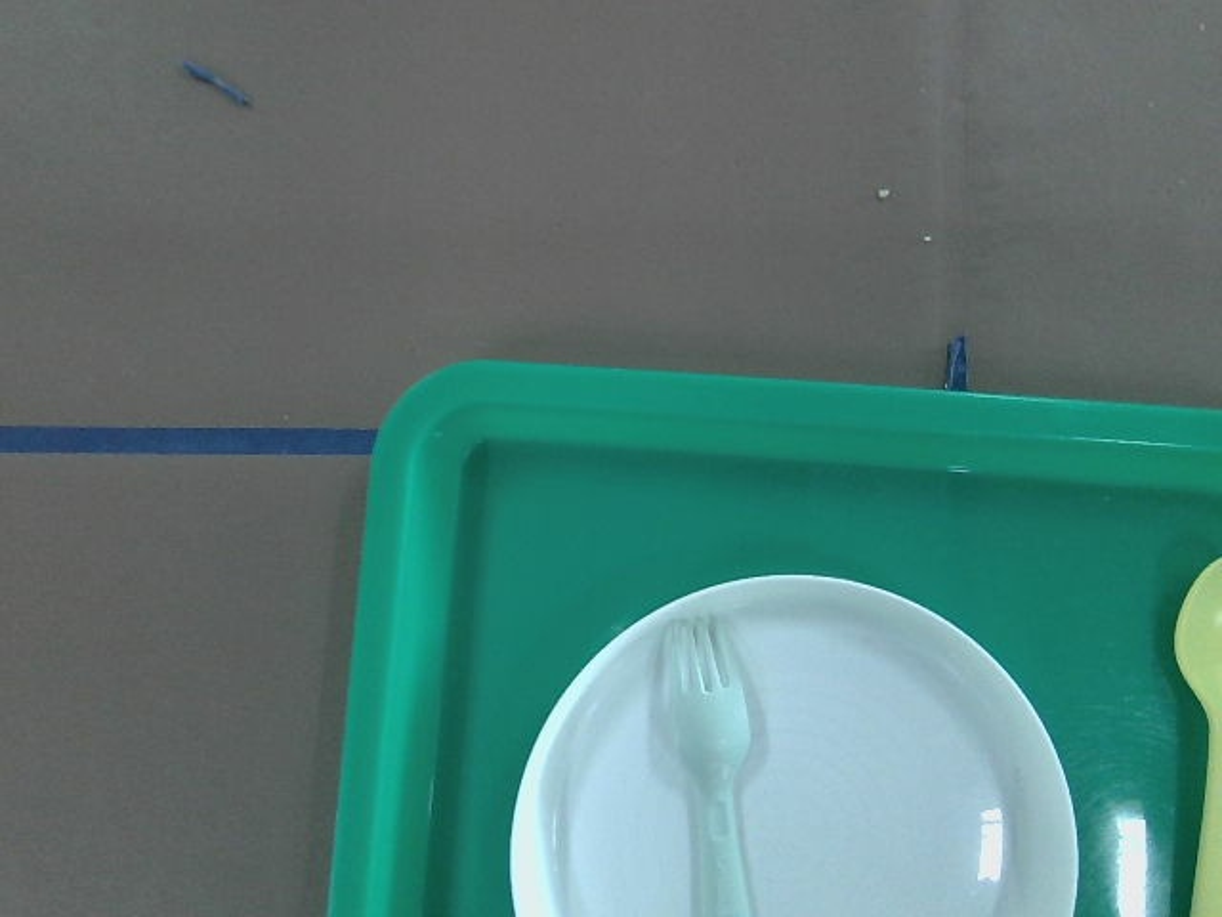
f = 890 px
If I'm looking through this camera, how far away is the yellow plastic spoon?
11.7 inches
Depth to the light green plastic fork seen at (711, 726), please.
11.9 inches
